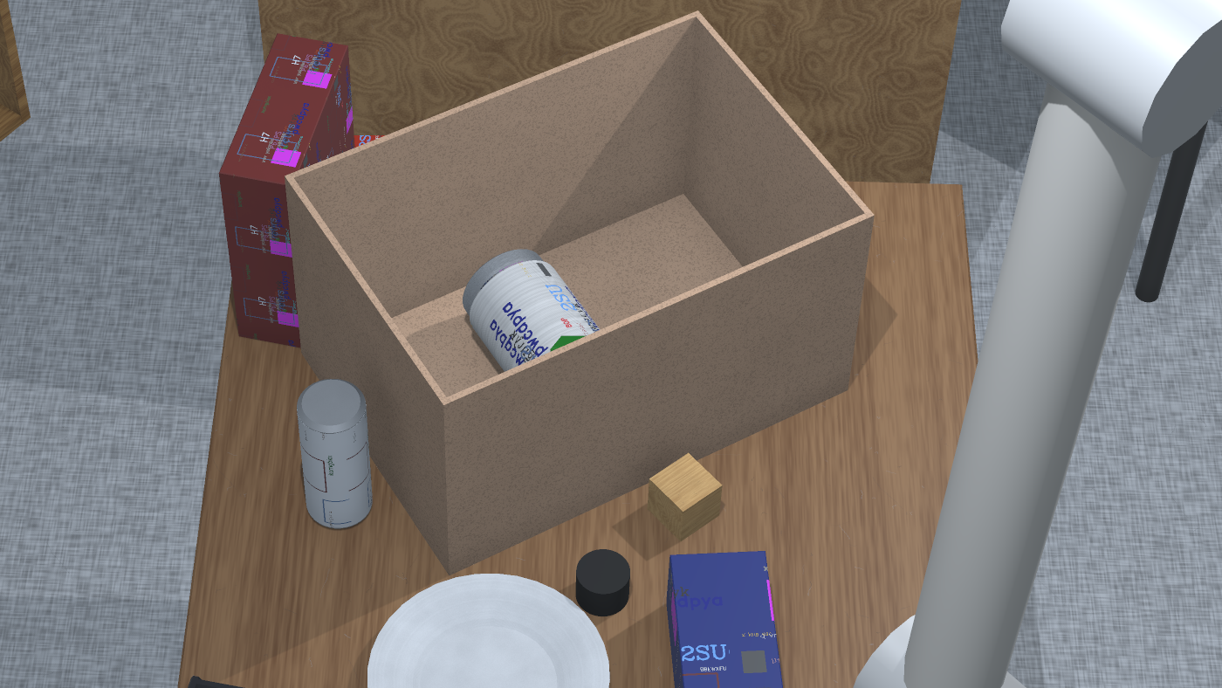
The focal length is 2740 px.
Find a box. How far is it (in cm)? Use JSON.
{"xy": [257, 165], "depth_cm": 216.6}
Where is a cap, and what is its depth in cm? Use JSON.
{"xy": [602, 582], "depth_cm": 213.3}
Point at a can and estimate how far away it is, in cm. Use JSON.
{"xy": [335, 452], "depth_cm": 211.4}
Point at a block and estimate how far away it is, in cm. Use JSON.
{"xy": [684, 497], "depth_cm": 217.5}
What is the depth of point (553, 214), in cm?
235.2
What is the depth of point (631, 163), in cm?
236.0
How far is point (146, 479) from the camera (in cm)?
303.1
